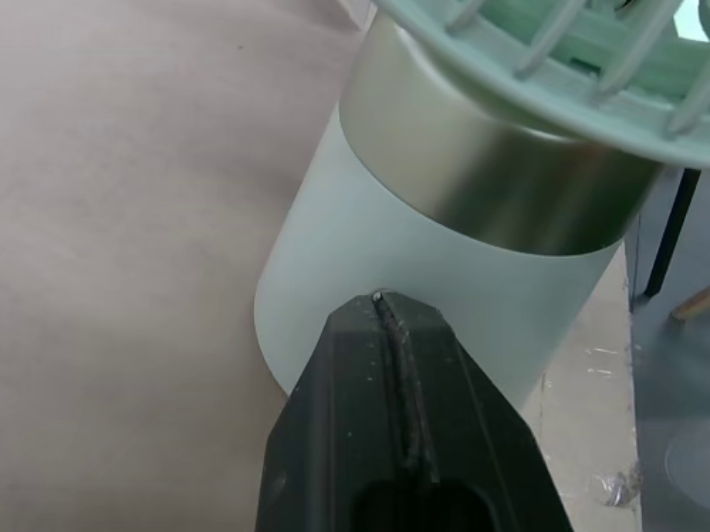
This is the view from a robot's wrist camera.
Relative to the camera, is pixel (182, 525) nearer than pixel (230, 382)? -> yes
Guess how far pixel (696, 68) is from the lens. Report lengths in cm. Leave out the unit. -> 6.9
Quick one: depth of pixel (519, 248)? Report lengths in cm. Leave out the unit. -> 9.7
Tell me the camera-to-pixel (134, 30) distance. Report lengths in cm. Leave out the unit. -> 23.0
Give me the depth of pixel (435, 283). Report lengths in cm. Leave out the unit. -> 10.4
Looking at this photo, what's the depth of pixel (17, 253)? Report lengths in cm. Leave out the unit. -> 14.0
